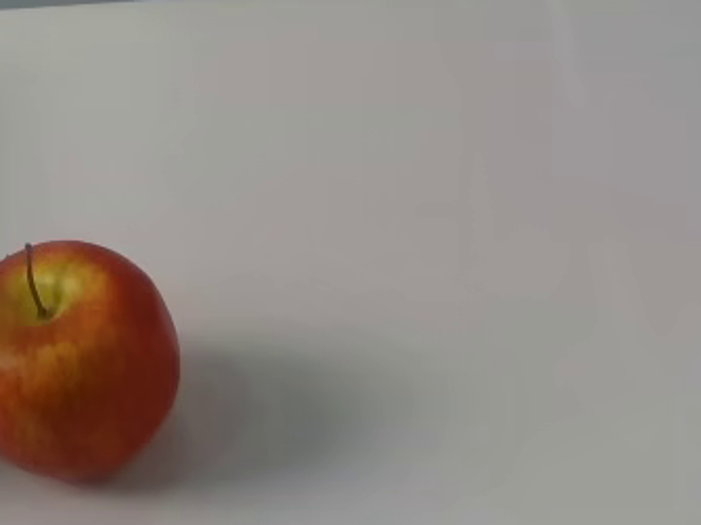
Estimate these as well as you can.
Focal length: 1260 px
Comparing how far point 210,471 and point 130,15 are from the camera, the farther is point 130,15.
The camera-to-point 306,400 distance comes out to 47.7 cm.
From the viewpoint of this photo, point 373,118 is 60.1 cm away.
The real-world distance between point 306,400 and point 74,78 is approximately 24.1 cm.
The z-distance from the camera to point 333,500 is 44.4 cm.
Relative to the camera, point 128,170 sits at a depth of 57.8 cm.
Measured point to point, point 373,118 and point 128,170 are 11.7 cm apart.
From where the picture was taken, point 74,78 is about 62.9 cm away.
